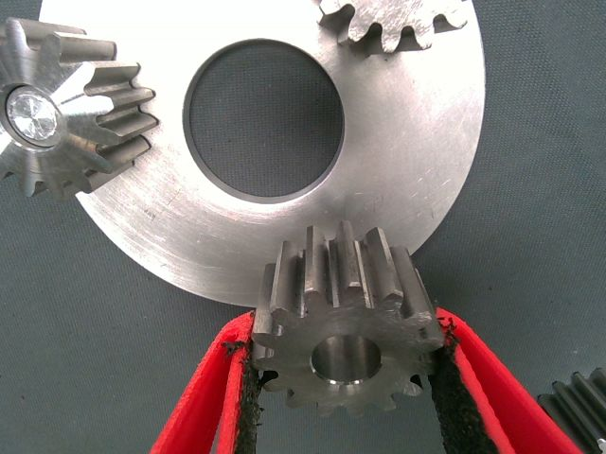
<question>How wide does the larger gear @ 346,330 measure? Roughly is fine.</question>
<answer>About 4 centimeters.</answer>
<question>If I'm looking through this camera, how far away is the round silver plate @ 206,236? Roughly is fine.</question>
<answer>About 13 centimeters.</answer>
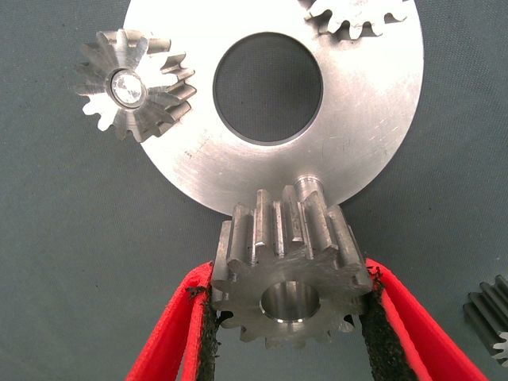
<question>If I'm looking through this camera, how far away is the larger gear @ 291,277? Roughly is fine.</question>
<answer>About 7 centimeters.</answer>
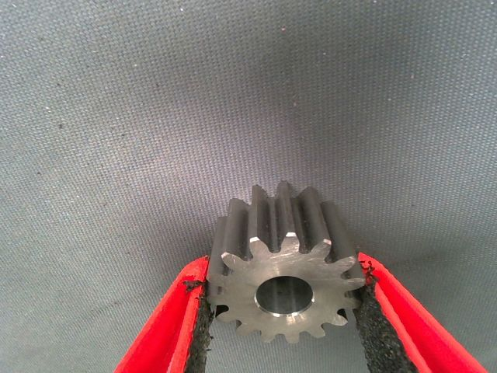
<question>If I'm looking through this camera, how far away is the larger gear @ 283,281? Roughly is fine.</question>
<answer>About 9 centimeters.</answer>
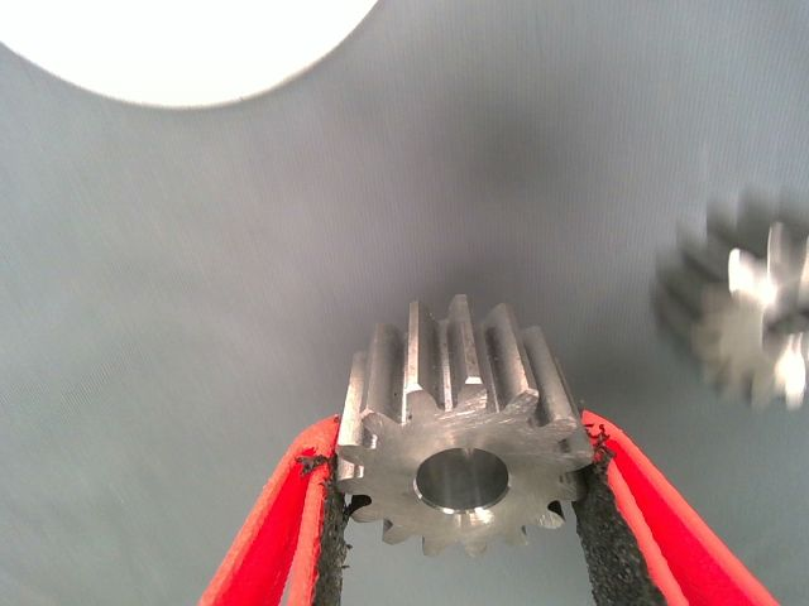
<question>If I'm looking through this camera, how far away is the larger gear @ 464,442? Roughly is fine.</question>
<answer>About 7 centimeters.</answer>
